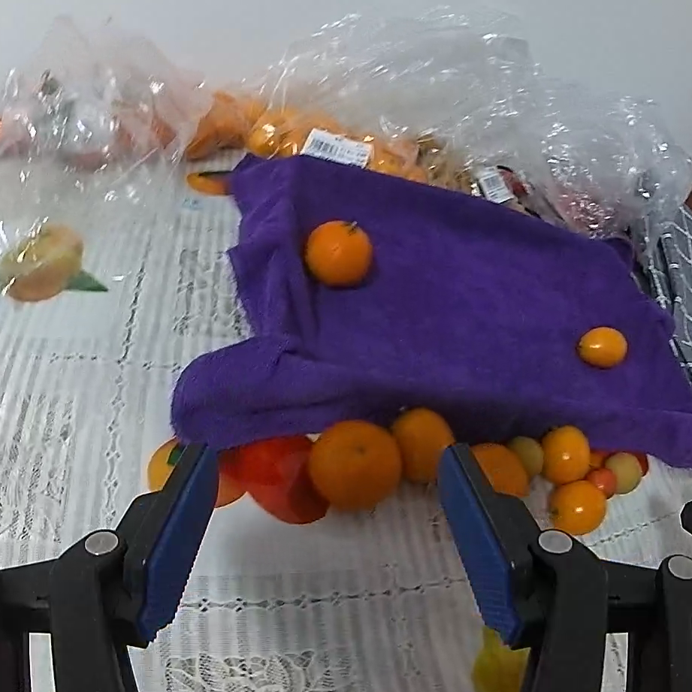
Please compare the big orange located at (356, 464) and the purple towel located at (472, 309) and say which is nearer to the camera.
the big orange
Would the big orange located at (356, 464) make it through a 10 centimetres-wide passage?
yes
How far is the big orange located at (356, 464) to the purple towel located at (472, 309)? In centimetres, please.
17.4 centimetres
